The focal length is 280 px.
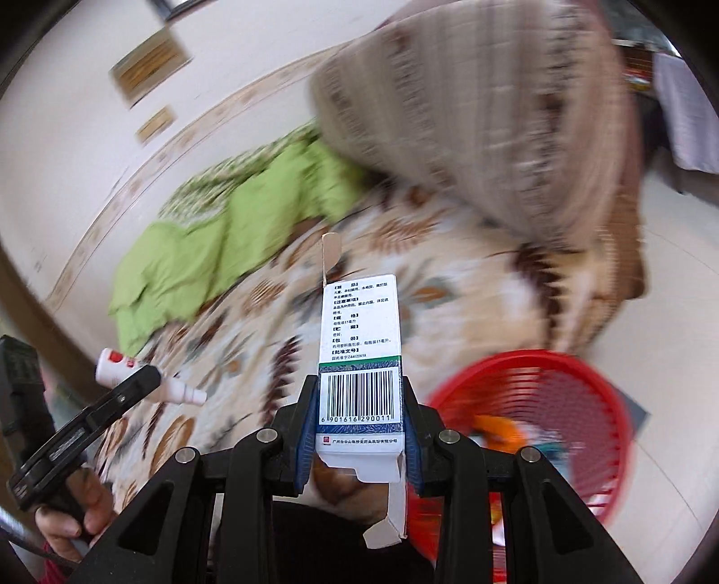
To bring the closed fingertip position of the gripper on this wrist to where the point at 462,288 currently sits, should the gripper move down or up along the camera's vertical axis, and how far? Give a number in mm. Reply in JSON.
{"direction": "up", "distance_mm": 64}

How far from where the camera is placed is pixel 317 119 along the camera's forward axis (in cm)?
64.9

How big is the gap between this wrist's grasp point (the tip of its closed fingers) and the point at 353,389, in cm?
3.0

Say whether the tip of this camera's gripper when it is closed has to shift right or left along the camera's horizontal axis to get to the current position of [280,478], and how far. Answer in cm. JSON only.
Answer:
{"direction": "left", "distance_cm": 2.1}

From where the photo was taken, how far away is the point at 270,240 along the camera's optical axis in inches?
29.89

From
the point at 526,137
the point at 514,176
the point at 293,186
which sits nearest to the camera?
the point at 526,137

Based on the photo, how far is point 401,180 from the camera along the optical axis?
0.726 m

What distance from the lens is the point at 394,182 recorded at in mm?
736

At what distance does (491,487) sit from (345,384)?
0.064 meters

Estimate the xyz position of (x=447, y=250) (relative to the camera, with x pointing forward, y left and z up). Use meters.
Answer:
(0.405, -0.144, 0.092)

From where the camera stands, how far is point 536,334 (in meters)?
0.265

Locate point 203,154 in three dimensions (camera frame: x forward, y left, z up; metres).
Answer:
(0.853, 0.604, 0.621)

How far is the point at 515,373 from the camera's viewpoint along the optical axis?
0.237m

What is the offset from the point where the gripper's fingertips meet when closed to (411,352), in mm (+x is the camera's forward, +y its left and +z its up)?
(179, -64, -12)

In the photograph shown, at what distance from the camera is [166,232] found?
74.6 centimetres

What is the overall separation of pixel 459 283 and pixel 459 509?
327 millimetres

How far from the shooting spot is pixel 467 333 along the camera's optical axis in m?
0.290

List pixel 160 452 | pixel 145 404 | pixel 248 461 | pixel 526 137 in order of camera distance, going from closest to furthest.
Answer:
pixel 248 461
pixel 526 137
pixel 160 452
pixel 145 404

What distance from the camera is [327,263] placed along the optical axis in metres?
0.559

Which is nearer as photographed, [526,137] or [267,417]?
[526,137]

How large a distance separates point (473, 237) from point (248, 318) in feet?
1.549

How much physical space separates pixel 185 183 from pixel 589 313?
4.014ft

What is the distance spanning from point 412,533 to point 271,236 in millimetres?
766

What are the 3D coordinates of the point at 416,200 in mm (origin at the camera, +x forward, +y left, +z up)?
(595, -143, 255)

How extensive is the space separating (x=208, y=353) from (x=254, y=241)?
365 mm

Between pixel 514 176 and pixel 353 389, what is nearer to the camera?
pixel 353 389

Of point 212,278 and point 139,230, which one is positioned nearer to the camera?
point 212,278
